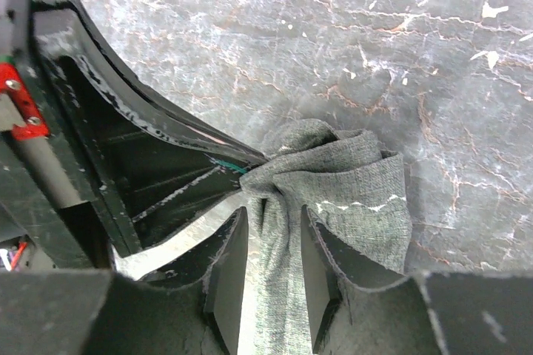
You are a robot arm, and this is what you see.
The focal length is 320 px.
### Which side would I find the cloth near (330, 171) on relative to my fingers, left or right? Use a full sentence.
For alignment with the cloth near (330, 171), the direction of travel is right.

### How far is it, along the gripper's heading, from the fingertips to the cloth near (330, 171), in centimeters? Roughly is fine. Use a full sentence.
The forward offset of the cloth near (330, 171) from the gripper's fingertips along the gripper's pointing direction is 2 cm.

